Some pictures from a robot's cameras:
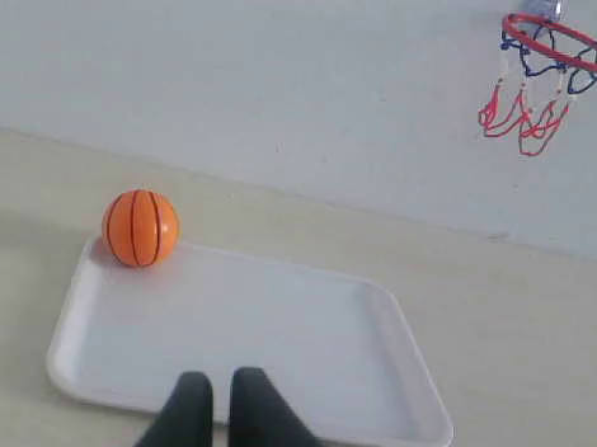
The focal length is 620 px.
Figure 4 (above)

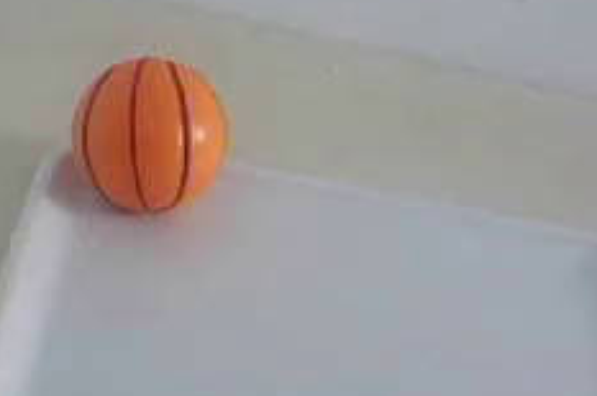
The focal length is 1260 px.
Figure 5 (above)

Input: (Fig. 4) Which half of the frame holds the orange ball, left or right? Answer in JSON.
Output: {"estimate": "left"}
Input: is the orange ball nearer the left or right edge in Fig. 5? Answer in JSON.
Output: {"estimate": "left"}
